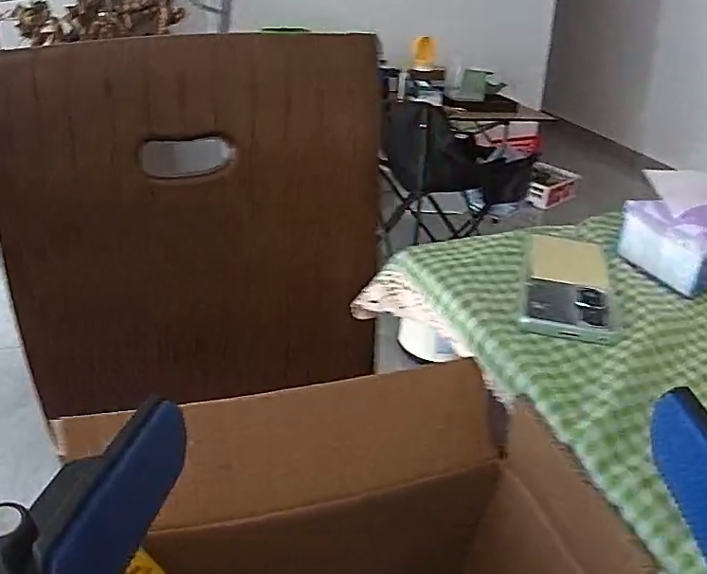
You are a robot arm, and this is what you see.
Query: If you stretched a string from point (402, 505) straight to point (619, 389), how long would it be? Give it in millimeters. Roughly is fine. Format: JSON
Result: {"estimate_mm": 170}
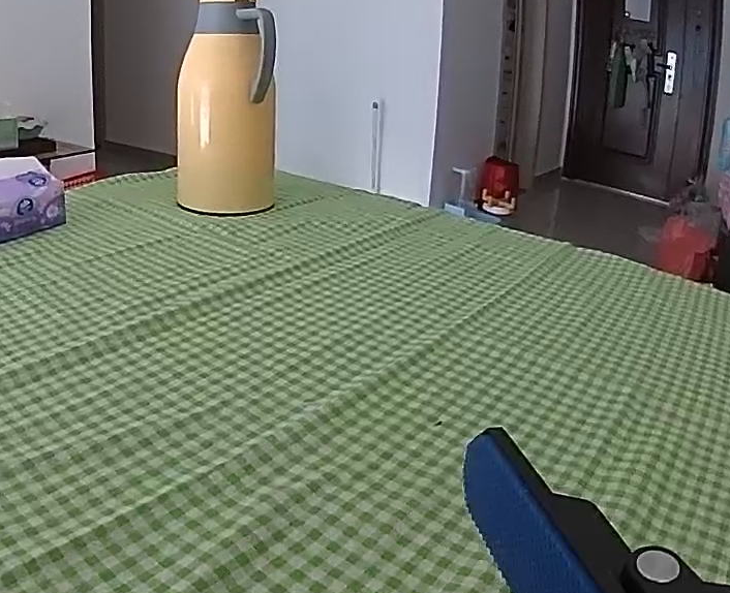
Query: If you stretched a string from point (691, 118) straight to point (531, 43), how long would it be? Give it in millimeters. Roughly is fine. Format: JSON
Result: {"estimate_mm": 1407}
